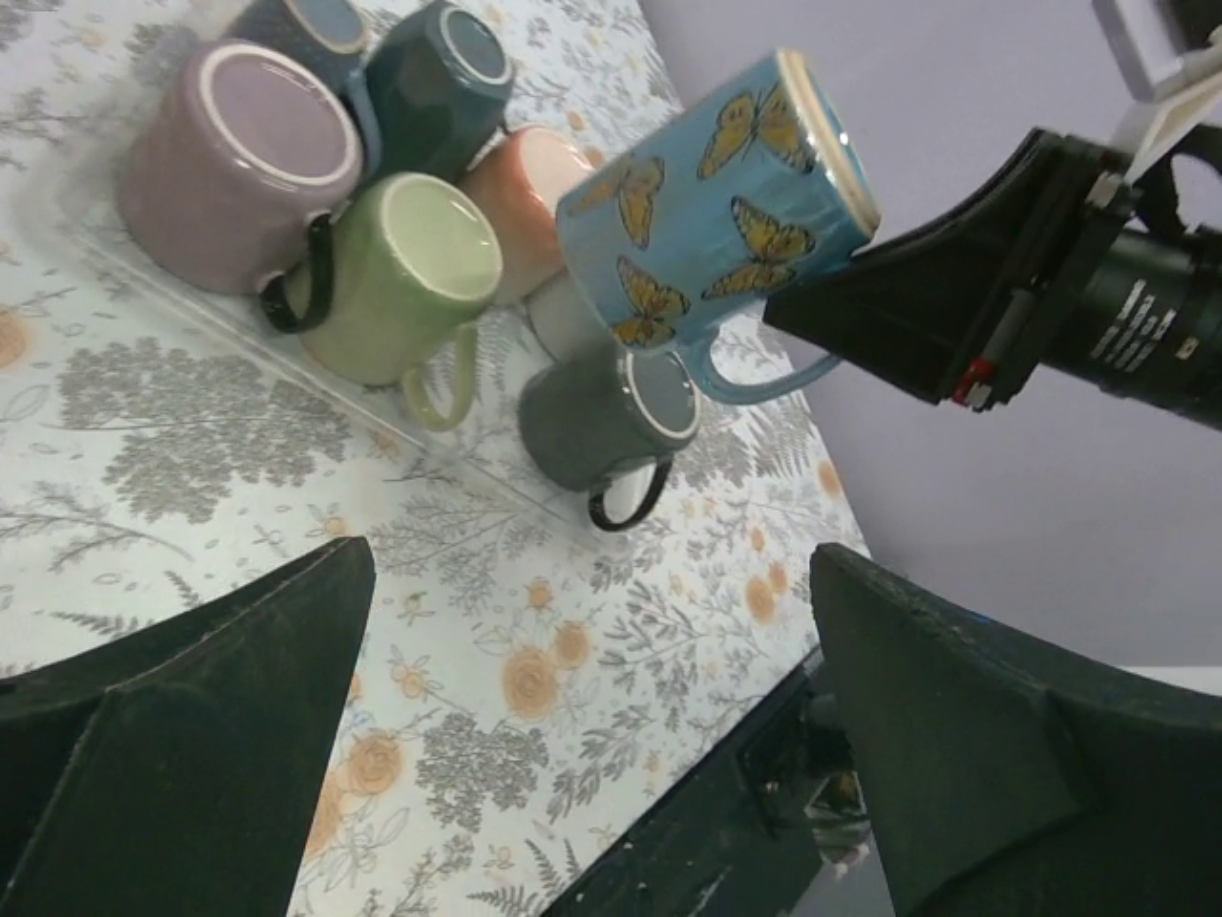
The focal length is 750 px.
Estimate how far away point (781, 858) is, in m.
0.546
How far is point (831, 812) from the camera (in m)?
0.597
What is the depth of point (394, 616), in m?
0.391
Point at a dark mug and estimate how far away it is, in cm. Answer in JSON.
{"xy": [613, 411], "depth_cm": 45.1}
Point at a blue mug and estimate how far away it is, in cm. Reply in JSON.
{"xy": [319, 33], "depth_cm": 36.2}
